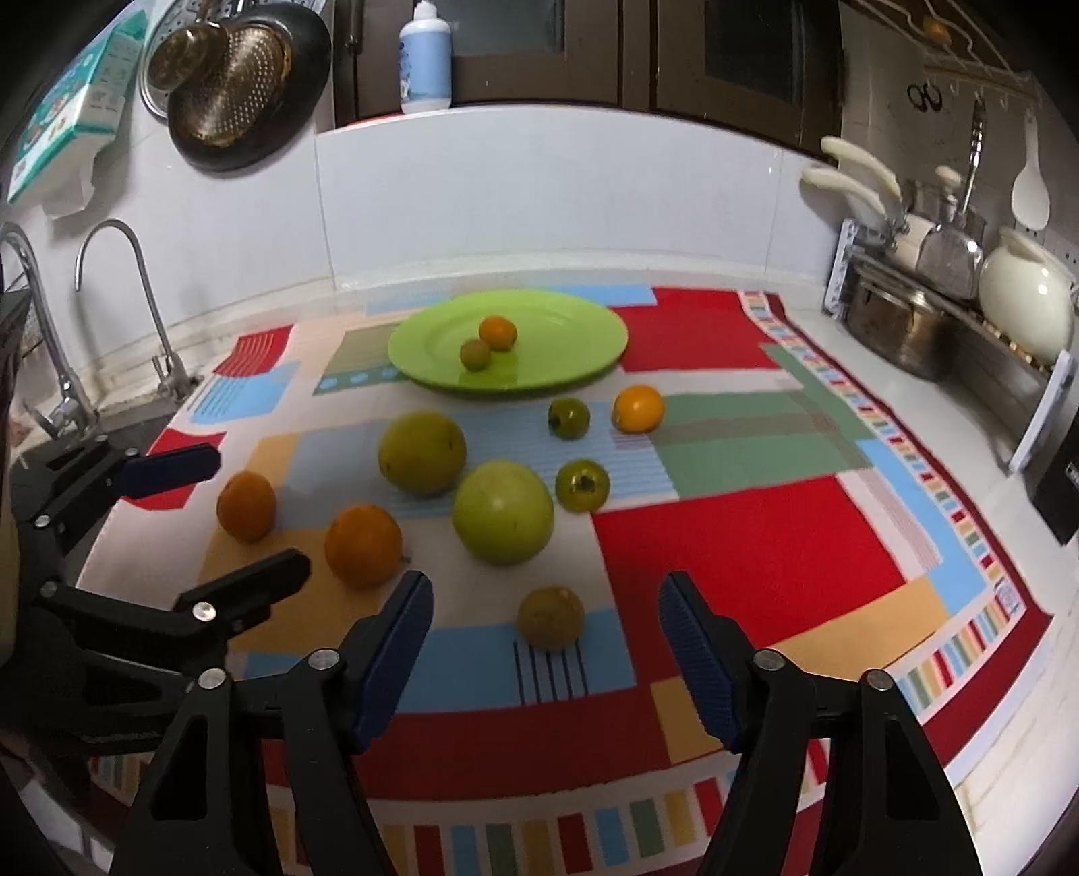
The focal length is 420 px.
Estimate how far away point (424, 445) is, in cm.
21.1
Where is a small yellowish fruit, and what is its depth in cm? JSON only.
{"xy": [550, 617], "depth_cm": 15.6}
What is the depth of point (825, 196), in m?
0.42
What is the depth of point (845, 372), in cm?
37.4
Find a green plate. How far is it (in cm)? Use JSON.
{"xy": [579, 337], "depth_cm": 37.5}
